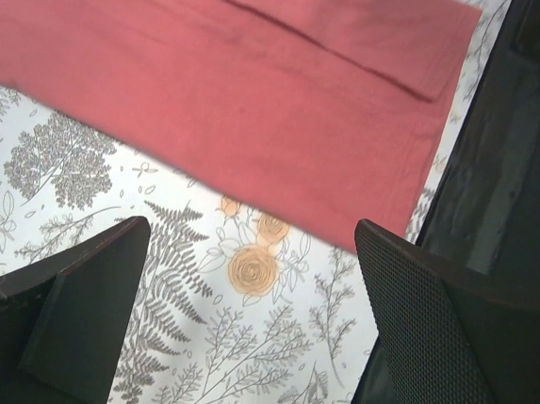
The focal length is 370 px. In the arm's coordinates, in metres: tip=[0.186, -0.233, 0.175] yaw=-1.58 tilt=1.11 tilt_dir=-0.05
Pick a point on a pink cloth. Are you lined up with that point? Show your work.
Pink cloth: at (290, 76)
Where the gripper would land if lowered straight down: (237, 247)
Gap right in the picture: about 0.046 m
Gap up in the picture: about 0.151 m
Picture right, in the arm's axes = (cos(yaw), sin(yaw)) = (cos(-1.58), sin(-1.58)) = (-0.009, -1.000)
Picture up, in the arm's axes = (-sin(yaw), cos(yaw)) = (1.000, -0.009)
Move = gap right * picture right + gap up * picture up = 0.046 * (-0.009, -1.000) + 0.151 * (1.000, -0.009) = (0.151, -0.047) m
Goal = tip + move = (0.186, -0.233) + (0.151, -0.047) = (0.337, -0.280) m
Distance to move = sqrt(0.151^2 + (-0.047)^2) = 0.158 m
Lined up (within 0.02 m)? 0.158 >= 0.02, so no
